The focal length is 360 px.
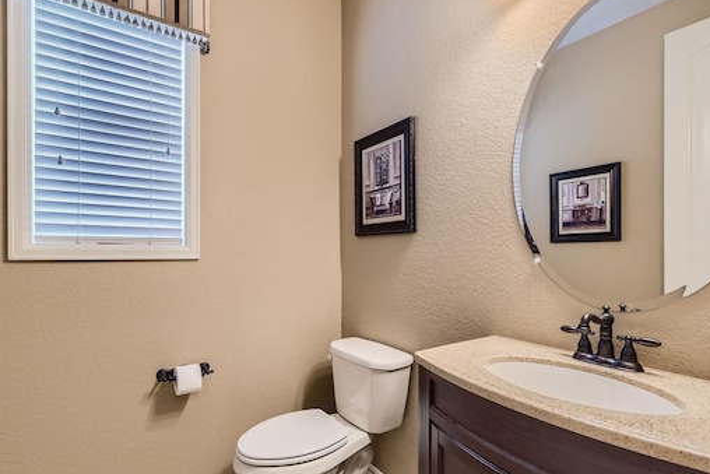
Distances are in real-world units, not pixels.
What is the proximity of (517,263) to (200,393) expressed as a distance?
59.9 inches

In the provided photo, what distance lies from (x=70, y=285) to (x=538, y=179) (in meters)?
1.83

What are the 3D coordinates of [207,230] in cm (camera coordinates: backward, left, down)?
(-173, 73, -3)

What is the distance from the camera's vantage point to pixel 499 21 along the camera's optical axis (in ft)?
4.44

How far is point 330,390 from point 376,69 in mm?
1818

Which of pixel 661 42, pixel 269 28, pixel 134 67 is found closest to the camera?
pixel 661 42

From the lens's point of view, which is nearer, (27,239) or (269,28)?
(27,239)

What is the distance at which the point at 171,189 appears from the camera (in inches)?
65.6

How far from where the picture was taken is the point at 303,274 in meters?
2.02

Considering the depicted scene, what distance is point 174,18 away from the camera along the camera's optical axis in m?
1.61

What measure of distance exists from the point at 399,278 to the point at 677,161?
3.49 ft

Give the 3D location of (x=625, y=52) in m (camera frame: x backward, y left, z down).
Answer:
(-1.06, -0.75, -0.51)

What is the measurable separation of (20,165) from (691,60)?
2.16 metres

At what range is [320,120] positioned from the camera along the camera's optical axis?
211 centimetres

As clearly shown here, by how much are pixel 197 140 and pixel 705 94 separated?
1.79 m

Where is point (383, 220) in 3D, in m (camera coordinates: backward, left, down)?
(-1.82, -0.14, -0.08)

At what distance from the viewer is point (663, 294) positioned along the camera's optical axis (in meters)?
0.97

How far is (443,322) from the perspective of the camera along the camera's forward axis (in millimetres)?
1518

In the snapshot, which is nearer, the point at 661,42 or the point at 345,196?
the point at 661,42

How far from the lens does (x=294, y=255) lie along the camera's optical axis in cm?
199

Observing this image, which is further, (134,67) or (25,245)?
(134,67)

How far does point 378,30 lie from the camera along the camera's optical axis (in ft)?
6.27

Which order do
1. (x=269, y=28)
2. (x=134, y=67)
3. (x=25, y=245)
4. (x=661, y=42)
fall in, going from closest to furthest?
(x=661, y=42) → (x=25, y=245) → (x=134, y=67) → (x=269, y=28)
